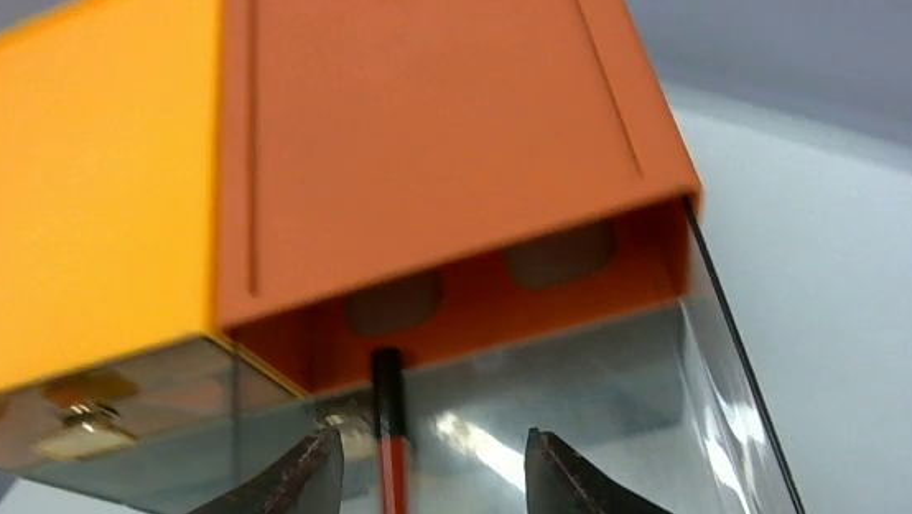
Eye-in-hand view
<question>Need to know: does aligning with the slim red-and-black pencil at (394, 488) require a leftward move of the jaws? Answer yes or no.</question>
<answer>Yes</answer>
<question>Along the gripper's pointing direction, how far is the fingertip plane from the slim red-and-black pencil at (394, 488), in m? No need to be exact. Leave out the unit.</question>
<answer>0.04</answer>
